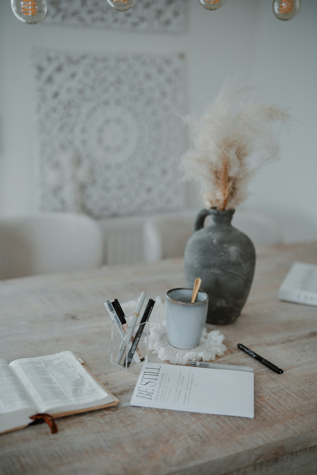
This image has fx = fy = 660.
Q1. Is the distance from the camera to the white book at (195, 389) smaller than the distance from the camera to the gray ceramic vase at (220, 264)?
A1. Yep

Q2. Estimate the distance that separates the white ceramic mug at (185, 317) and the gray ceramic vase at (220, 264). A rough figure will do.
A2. 15 cm

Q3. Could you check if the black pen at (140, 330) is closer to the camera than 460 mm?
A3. Nope

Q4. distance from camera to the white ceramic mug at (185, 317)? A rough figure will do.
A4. 118 cm

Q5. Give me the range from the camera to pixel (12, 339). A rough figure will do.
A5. 123 cm

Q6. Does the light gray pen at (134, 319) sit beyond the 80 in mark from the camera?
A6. Nope

